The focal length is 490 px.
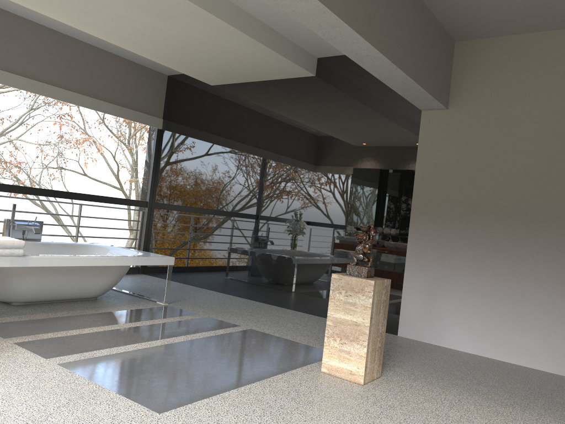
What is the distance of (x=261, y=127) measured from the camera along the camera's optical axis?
6.23 meters

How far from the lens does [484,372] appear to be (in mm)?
3920

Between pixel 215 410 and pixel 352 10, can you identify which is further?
pixel 352 10

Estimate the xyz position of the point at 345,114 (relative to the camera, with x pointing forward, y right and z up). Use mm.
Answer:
(5547, 710, 1055)

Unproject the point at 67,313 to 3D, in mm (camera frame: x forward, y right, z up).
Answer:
(4315, -1895, -936)

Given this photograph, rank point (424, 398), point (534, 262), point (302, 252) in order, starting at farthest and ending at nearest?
point (302, 252) → point (534, 262) → point (424, 398)

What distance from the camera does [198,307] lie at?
17.3 feet

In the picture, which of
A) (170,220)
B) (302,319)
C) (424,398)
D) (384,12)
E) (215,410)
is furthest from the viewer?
(170,220)

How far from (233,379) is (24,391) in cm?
117

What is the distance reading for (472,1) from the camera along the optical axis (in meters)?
4.05

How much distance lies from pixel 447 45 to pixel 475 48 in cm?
29

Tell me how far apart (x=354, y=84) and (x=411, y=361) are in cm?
305

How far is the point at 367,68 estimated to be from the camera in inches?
154

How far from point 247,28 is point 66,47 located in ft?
8.73

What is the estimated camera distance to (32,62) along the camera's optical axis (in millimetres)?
5726

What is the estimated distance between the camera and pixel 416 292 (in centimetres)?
490

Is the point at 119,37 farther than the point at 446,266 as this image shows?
Yes

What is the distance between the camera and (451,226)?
15.6 feet

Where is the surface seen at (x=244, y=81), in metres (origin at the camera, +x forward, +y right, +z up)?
(6.45, -0.50, 1.65)

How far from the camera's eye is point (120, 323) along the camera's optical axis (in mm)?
4174

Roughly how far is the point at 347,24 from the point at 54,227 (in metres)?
6.08

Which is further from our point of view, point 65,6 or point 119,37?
point 119,37

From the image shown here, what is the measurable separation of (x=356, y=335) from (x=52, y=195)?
14.7 ft
